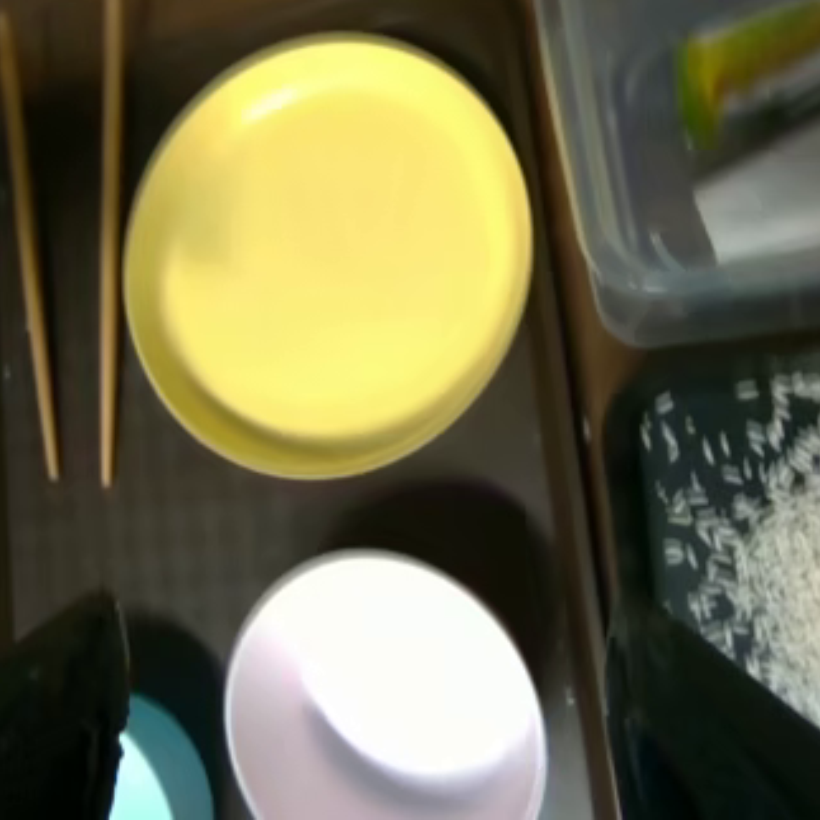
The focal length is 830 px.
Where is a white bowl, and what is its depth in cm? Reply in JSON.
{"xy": [382, 696], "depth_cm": 33.0}
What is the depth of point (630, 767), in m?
0.086
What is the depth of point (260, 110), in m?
0.376
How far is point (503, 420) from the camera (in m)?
0.329
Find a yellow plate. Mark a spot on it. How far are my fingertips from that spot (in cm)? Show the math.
Where the fingertips would meet: at (353, 661), depth ≈ 9.5 cm
Yellow plate: at (331, 232), depth ≈ 36.3 cm
Ahead = object depth - fingertip depth = 36.3 - 9.5 = 26.8 cm
Right of the fingertips ≈ -1.1 cm
Down from the fingertips ≈ -9.1 cm
Distance = sqrt(ahead^2 + right^2 + down^2) = sqrt(26.8^2 + (-1.1)^2 + (-9.1)^2) = 28.3 cm
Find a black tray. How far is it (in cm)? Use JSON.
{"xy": [201, 526], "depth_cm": 37.6}
